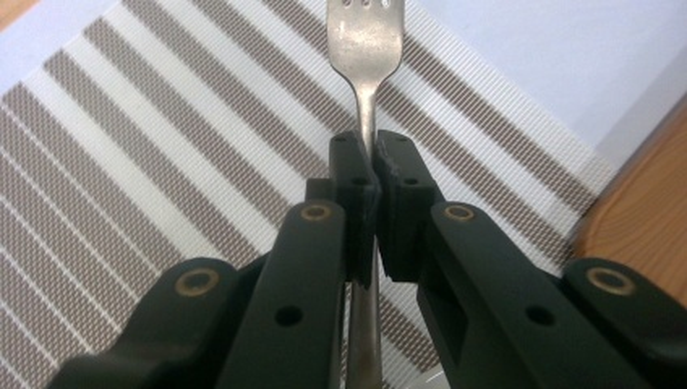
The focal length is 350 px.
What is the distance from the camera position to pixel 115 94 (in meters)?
0.157

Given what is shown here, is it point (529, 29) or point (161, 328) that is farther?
point (529, 29)

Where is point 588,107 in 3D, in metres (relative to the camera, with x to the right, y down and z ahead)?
(0.107, -0.038, 0.152)

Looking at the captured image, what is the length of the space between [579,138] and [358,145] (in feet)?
0.347

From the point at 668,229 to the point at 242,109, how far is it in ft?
0.594

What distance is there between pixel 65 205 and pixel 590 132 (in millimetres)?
227

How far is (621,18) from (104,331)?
10.27 inches

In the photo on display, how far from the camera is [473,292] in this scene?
0.059m

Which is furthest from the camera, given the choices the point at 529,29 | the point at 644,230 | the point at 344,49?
the point at 529,29

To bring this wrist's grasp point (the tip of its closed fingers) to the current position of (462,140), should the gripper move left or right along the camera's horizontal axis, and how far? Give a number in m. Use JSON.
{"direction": "right", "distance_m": 0.046}

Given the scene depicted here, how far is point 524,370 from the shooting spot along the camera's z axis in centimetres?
4.5

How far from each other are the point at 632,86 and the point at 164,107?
0.678ft

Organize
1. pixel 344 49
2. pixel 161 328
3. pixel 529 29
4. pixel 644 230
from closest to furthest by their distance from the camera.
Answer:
pixel 161 328
pixel 344 49
pixel 644 230
pixel 529 29

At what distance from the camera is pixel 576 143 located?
0.150m

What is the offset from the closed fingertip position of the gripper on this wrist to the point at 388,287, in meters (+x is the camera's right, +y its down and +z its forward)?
(0.013, 0.042, 0.034)

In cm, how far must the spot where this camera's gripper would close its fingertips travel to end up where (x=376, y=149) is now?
1.1

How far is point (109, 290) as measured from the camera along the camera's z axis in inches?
5.61

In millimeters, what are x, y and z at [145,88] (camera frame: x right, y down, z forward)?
(-90, -48, 158)

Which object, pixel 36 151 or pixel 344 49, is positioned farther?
pixel 36 151

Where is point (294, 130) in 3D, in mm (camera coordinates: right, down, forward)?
(-22, -28, 153)

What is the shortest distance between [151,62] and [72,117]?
0.139ft

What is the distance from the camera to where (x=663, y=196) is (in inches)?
5.49

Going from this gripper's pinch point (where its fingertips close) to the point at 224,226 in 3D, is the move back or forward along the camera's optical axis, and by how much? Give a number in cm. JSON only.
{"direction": "forward", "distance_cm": 3.9}

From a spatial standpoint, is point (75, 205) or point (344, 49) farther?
point (75, 205)

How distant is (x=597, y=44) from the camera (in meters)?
0.157

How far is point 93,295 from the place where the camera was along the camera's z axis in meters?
0.142

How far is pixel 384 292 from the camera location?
141 mm
